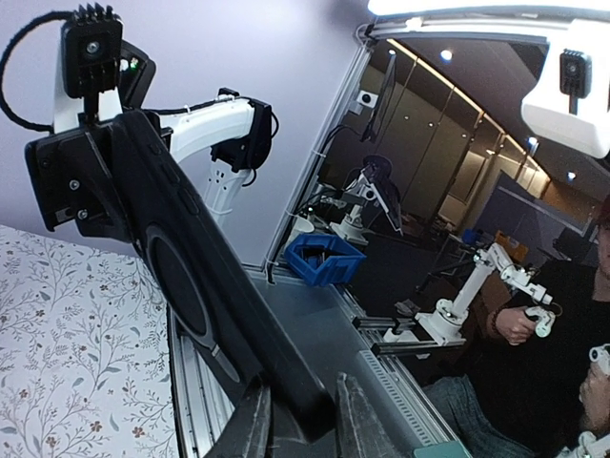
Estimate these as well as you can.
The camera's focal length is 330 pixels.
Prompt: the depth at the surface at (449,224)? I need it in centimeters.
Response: 470.9

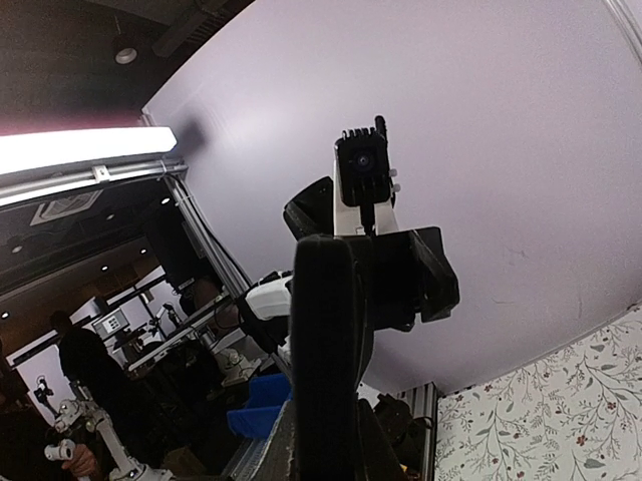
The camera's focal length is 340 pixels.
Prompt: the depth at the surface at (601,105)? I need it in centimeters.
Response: 46.7

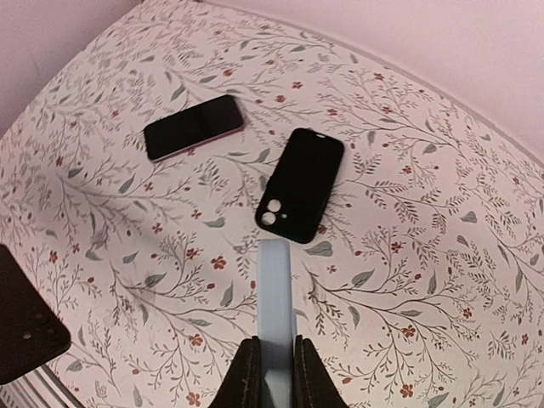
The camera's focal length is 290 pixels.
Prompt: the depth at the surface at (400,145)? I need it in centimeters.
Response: 39.0

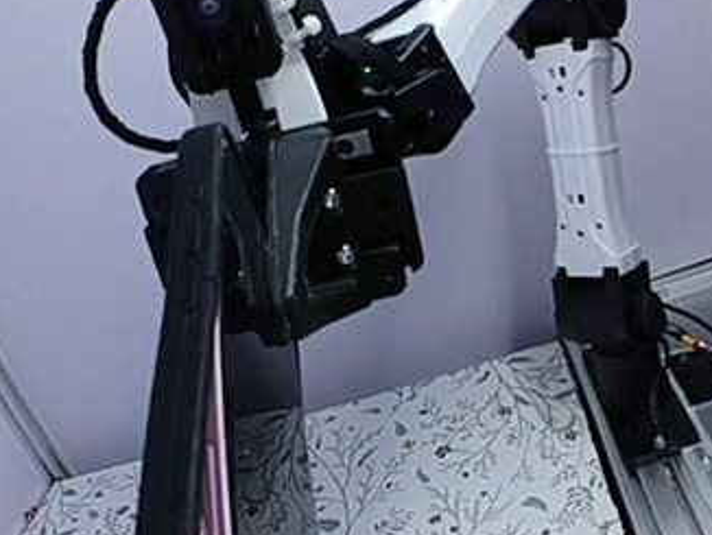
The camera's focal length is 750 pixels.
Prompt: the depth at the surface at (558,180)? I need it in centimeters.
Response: 58.9

